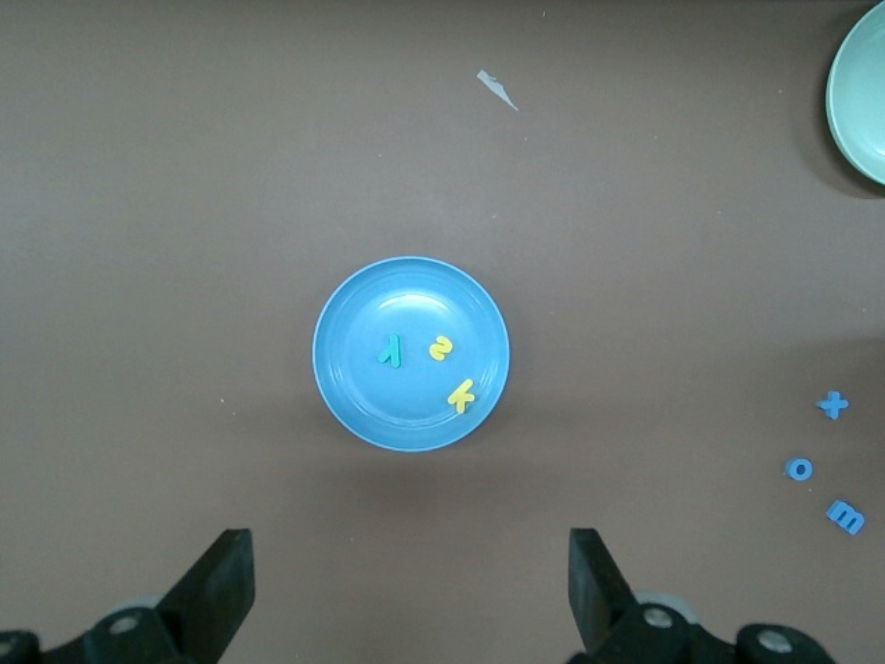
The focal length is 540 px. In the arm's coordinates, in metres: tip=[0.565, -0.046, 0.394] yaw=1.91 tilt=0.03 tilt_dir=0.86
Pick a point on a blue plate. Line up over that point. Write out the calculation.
Blue plate: pixel (410, 338)
Going straight down, the gripper lands at: (432, 356)
Offset right in the picture ≈ -0.023 m
Offset up in the picture ≈ 0.019 m
Picture right, in the arm's axes = (cos(yaw), sin(yaw)) = (cos(1.91), sin(1.91)) = (-0.333, 0.943)
Picture up, in the arm's axes = (-sin(yaw), cos(yaw)) = (-0.943, -0.333)
Move = offset right · picture right + offset up · picture up = -0.023 · (-0.333, 0.943) + 0.019 · (-0.943, -0.333) = (-0.010, -0.028) m
Goal = tip + move = (0.565, -0.046) + (-0.010, -0.028) = (0.555, -0.074) m
Distance to move = √((-0.010)² + (-0.028)²) = 0.030 m
Lined up to begin with (within 0.02 m)? 0.030 ≥ 0.02, so no
